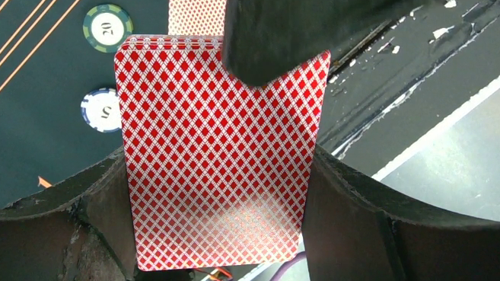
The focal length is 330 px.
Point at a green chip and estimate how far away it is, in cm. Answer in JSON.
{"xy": [106, 21], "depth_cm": 27.5}
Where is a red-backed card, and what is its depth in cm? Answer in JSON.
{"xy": [221, 135], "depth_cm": 10.5}
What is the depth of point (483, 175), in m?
0.366
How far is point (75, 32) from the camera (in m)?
0.282
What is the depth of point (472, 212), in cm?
38.3
